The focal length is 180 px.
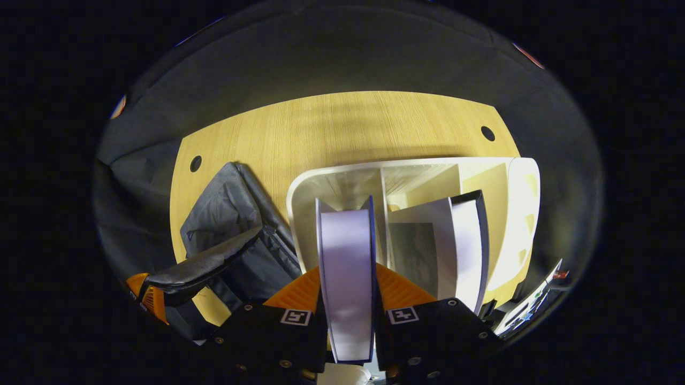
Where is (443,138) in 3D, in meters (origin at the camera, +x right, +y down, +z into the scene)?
(0.229, -0.151, 0.325)

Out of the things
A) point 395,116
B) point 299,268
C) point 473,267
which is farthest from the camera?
point 395,116

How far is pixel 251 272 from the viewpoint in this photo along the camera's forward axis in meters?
0.279

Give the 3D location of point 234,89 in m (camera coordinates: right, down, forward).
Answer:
(-0.247, -0.276, 0.251)

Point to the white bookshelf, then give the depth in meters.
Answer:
(300, 185), 0.141 meters

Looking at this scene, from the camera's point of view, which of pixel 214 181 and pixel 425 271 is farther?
pixel 214 181

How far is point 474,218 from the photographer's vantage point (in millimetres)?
90

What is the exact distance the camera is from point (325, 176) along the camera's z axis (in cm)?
14.4

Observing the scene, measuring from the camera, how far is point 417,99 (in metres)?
0.348

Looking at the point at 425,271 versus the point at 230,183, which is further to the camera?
the point at 230,183

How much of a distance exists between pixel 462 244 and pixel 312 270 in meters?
0.116

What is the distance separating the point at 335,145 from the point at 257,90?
0.257 m

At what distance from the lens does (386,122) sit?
338 millimetres

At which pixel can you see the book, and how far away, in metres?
[347, 267], 0.098 metres

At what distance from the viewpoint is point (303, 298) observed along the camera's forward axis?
0.290 ft

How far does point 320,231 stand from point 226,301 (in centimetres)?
38.8

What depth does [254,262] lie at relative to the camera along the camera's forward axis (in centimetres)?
28.2

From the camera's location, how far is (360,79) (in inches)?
11.94

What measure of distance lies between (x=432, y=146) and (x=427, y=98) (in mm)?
177
